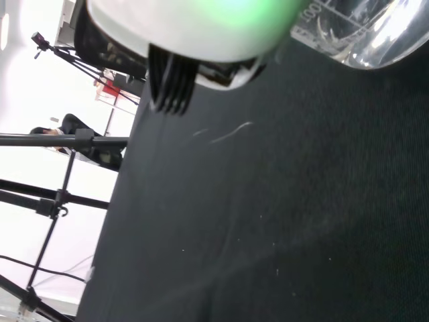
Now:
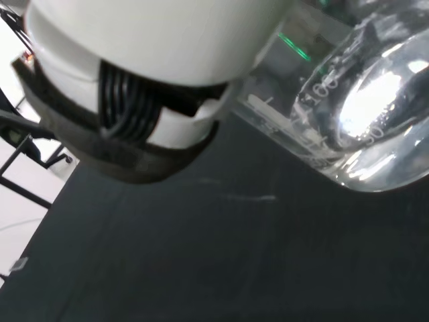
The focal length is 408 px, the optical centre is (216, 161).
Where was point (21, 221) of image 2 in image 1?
hidden
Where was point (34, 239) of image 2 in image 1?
[98, 247]
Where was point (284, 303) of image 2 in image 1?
[261, 247]
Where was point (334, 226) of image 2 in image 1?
[301, 129]
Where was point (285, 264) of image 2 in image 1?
[260, 198]
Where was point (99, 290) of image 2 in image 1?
[131, 283]
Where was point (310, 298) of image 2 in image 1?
[284, 231]
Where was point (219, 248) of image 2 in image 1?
[208, 203]
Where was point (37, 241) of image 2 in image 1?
[99, 248]
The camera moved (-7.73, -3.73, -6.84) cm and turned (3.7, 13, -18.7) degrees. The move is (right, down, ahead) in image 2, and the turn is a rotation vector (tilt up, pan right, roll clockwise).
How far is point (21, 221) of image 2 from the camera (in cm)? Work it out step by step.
Match in image 1: hidden, so can't triangulate
Depth ≈ 224.7 cm
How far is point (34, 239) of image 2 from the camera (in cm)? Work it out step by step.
Match in image 1: (98, 247)
Lens distortion: small
Without the rotation = (98, 247) rotated by (-3.7, -13, 18.7) degrees = (-42, 221)
Shift in x = -42 - 34 = -76 px
Pixels from centre = -42 - 216 = -258 px
Depth = (focal length · move right - pixels from centre · move ahead) / shift = (408 · (-7.73) - (-258) · (-6.84)) / (-76) = (-3153.84 - 1764.72) / (-76) = -4918.56 / (-76) = 64.7 cm
